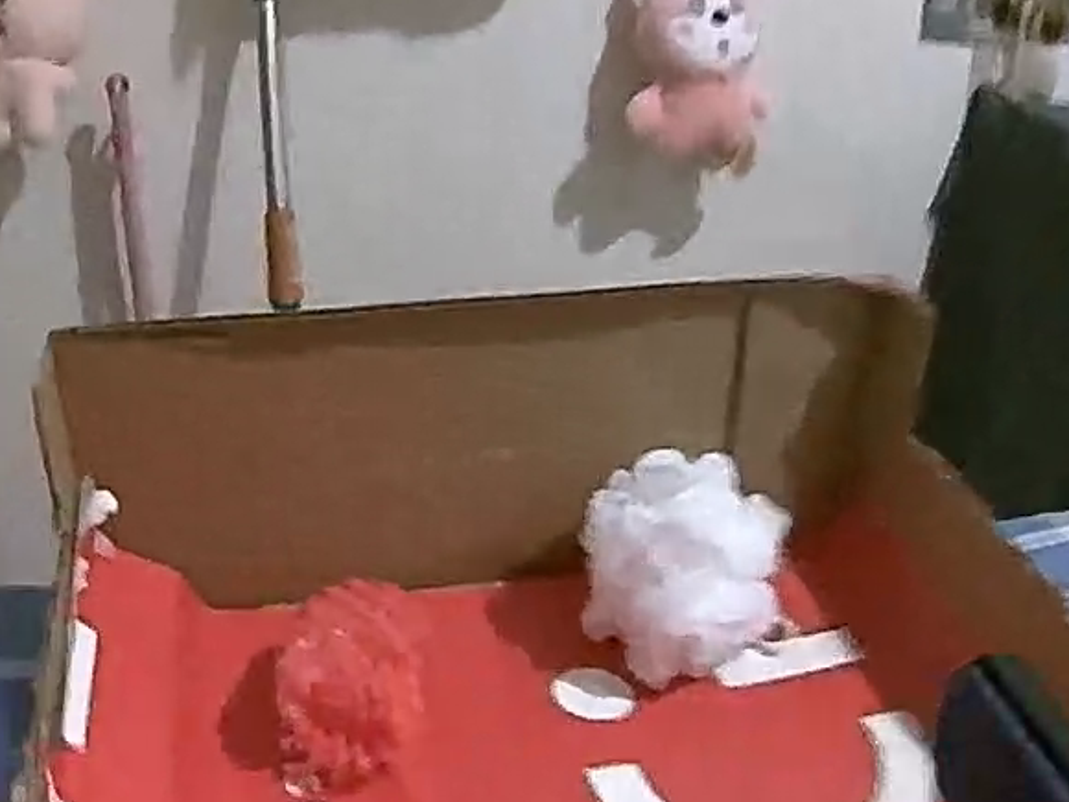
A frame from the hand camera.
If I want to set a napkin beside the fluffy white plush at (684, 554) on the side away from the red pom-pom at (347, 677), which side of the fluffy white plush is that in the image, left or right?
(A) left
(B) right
(B) right
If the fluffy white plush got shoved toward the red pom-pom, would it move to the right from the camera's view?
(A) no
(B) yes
(A) no
